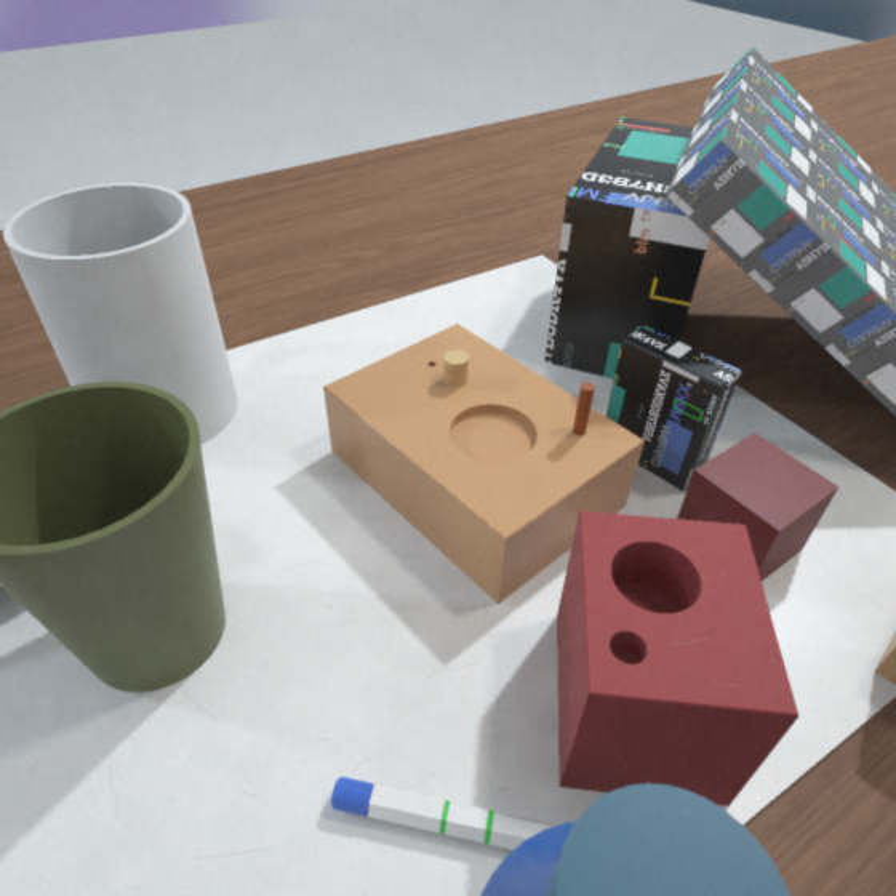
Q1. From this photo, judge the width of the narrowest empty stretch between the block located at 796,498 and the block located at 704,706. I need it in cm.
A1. 3.2

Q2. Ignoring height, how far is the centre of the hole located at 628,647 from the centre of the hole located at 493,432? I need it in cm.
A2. 12.6

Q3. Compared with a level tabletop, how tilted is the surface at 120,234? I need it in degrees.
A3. 90

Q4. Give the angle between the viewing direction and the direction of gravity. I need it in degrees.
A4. 47

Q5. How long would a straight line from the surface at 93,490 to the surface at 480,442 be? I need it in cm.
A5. 15.9

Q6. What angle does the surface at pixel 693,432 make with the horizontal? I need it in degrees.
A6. 90

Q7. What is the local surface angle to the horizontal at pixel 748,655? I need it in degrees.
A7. 0

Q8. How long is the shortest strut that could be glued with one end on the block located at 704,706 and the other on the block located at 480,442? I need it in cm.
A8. 2.0

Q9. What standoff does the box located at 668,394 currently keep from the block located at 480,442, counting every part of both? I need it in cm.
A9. 2.5

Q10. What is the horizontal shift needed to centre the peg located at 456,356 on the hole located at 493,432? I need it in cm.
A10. 4.2

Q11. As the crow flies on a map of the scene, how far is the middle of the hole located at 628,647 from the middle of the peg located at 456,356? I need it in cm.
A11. 16.8

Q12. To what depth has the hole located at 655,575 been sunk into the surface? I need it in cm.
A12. 2.4

